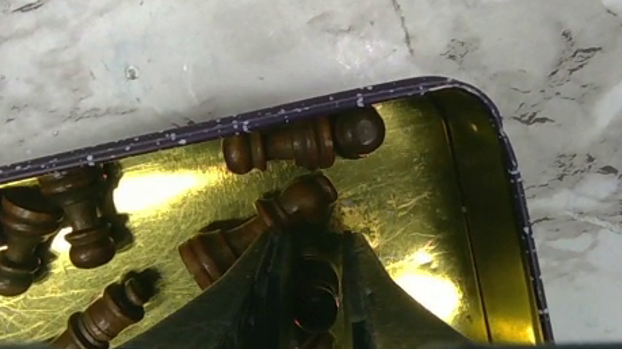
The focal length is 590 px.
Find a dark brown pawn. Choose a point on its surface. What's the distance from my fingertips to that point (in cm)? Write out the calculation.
Where the fingertips would meet: pixel (316, 244), depth ≈ 14.9 cm
Dark brown pawn: pixel (347, 135), depth ≈ 13.8 cm
Ahead = object depth - fingertip depth = 13.8 - 14.9 = -1.1 cm
Right of the fingertips ≈ 0.8 cm
Down from the fingertips ≈ -2.7 cm
Total distance = √(ahead² + right² + down²) = √((-1.1)² + 0.8² + (-2.7)²) = 3.0 cm
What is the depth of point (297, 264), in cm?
15.3
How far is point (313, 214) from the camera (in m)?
0.159
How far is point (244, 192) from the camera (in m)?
0.165
